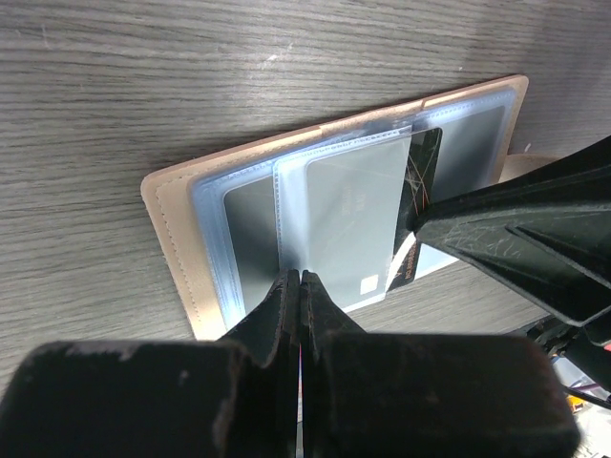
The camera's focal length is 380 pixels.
[request] the surface at (x=75, y=232) vs the surface at (x=541, y=252), which is further away
[reply] surface at (x=541, y=252)
[request] How far does the surface at (x=259, y=253) lie from the point of view of this shot in centimeters? Roughly is fine. Leave out the unit.
[reply] 14
[request] What's the straight distance from the surface at (x=541, y=252) over to the surface at (x=182, y=307) in centimeters? Roughly is fine. Leave out the unit.
[reply] 15
[request] Please tell me the depth of the surface at (x=484, y=327) as seen from the camera. Measure in centimeters. Roughly is fine. Leave out the unit.
[reply] 32
[request] As seen in the photo, which lies farther from the camera: the surface at (x=182, y=307) or the surface at (x=275, y=344)?
[reply] surface at (x=182, y=307)
[request] Determine whether the surface at (x=62, y=77) is positioned at a distance of less than 13 centimeters from the camera.
[reply] Yep.
